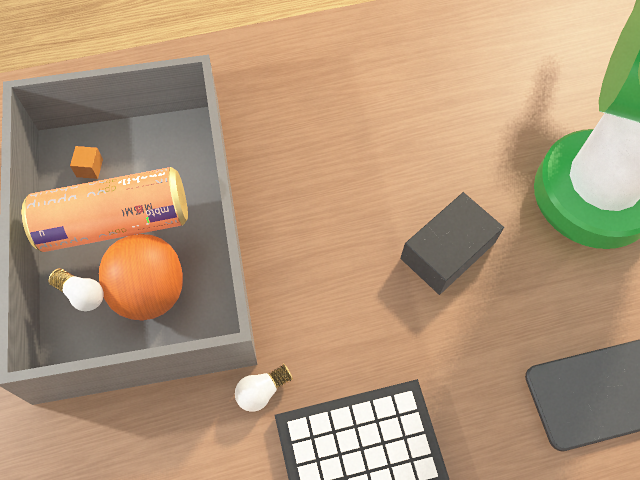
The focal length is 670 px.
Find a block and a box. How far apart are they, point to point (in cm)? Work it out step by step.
Block: pixel (86, 162), depth ~ 67.0 cm
Box: pixel (451, 242), depth ~ 62.5 cm
Offset in the image plane ~ 36.5 cm
Depth offset = 67.0 - 62.5 = 4.5 cm
Straight-line distance = sqrt(offset in the image plane**2 + depth offset**2) = sqrt(36.5**2 + 4.5**2) = 36.8 cm
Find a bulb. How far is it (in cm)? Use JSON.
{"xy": [77, 289], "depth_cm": 55.8}
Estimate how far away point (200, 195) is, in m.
0.68
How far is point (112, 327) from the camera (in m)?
0.62
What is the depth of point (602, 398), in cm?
59.3
